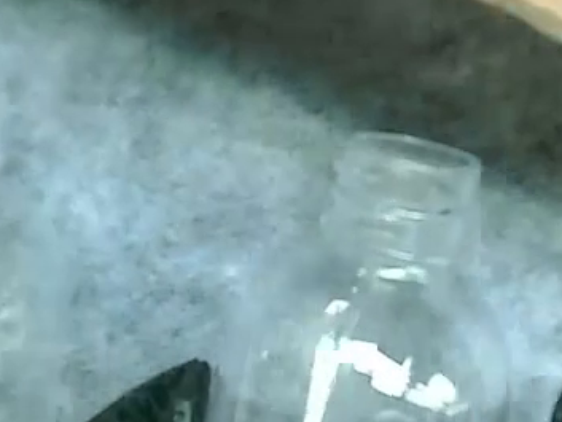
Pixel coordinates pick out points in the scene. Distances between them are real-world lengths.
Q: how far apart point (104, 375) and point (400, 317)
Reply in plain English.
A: The estimated distance from point (400, 317) to point (104, 375) is 5.3 centimeters.
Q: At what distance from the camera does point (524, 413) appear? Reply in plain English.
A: From the look of it, point (524, 413) is 12.6 centimeters from the camera.
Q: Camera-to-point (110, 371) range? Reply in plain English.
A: The distance between the camera and point (110, 371) comes out to 12.4 centimeters.
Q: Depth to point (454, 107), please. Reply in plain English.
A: Point (454, 107) has a depth from the camera of 11.0 centimeters.
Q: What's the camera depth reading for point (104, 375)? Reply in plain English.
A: Point (104, 375) is at a depth of 12.4 centimeters.
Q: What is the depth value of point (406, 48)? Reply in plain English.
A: From the look of it, point (406, 48) is 10.7 centimeters from the camera.
